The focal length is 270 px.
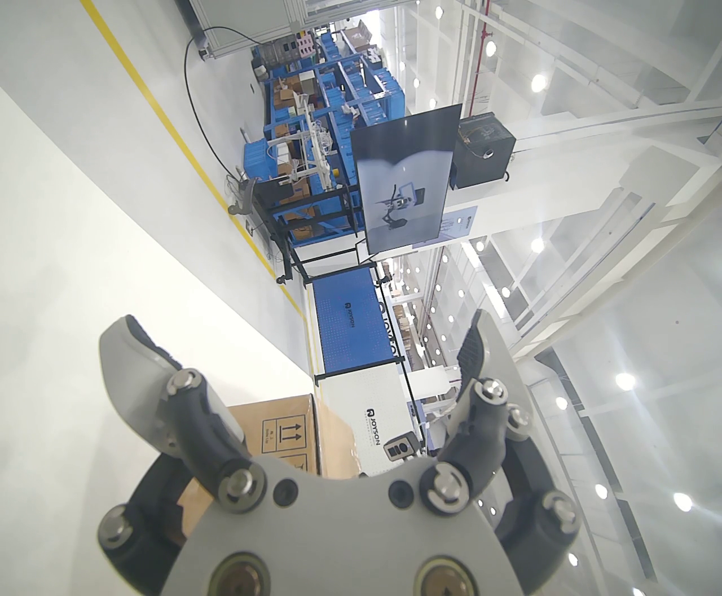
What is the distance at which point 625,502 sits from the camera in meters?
3.689

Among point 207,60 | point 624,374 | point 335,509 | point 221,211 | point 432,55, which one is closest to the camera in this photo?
point 335,509

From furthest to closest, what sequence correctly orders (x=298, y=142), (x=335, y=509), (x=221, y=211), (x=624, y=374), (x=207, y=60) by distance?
(x=624, y=374)
(x=298, y=142)
(x=207, y=60)
(x=221, y=211)
(x=335, y=509)

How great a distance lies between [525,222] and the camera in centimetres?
366.6

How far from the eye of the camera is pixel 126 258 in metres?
0.278

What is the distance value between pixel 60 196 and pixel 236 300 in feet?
5.744

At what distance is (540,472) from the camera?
6.8 centimetres

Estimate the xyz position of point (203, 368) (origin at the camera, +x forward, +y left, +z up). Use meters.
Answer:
(0.368, 0.196, -0.091)

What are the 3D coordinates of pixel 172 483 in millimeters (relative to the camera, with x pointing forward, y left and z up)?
(76, 51, -53)

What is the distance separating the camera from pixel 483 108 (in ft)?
14.382

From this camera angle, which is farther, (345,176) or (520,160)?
(520,160)

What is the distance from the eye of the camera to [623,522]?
367.4 cm

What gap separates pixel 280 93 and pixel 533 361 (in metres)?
6.462

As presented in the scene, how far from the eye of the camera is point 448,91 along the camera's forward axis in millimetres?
4567

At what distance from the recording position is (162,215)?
131.1 centimetres

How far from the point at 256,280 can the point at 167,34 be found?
71.82 inches

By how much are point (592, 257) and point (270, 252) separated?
4465 mm

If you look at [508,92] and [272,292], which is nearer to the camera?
[272,292]

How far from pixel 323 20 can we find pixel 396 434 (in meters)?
3.967

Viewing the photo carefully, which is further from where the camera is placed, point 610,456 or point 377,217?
point 610,456

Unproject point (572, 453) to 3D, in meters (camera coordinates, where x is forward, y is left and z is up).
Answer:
(4.434, -3.973, -2.621)

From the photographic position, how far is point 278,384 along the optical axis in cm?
63.4

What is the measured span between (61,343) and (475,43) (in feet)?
19.638
